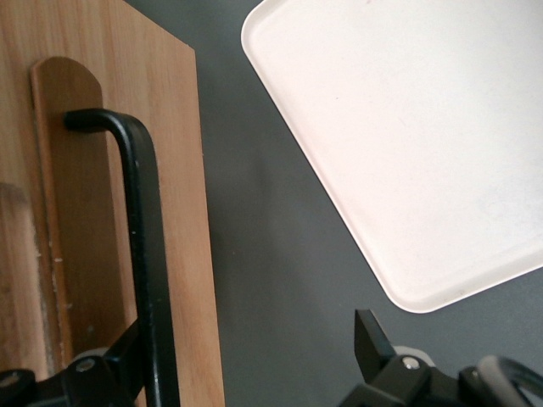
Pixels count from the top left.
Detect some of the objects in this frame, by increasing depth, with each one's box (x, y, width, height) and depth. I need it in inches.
1. wooden cabinet door: [0, 0, 224, 406], 7.5 in
2. white tray: [242, 0, 301, 313], 13.3 in

